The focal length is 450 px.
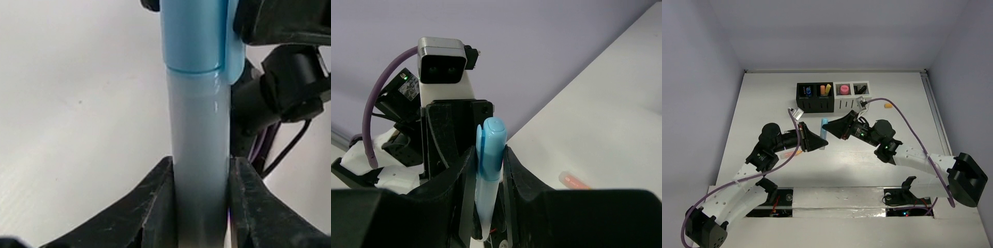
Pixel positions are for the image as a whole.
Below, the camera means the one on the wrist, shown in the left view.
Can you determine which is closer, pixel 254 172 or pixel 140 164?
pixel 254 172

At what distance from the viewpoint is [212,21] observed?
9.1 cm

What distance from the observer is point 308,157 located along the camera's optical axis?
0.660m

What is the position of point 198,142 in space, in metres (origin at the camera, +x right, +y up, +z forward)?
(0.008, -0.004, 0.107)

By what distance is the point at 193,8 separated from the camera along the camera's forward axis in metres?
0.088

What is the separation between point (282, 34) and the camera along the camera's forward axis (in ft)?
0.409

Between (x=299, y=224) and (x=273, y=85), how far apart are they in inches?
17.15

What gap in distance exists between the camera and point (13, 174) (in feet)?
1.185

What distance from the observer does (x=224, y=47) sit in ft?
0.318

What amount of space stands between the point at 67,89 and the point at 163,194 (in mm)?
331

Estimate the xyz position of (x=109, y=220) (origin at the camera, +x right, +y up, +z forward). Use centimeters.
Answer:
(-1.1, -1.9, 9.2)

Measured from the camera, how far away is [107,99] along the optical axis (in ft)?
1.480

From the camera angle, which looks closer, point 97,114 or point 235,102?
point 97,114

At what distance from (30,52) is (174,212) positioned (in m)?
0.349

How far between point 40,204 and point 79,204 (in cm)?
3.4

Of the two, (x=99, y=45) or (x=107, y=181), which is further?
(x=99, y=45)

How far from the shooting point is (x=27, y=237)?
1.147 ft
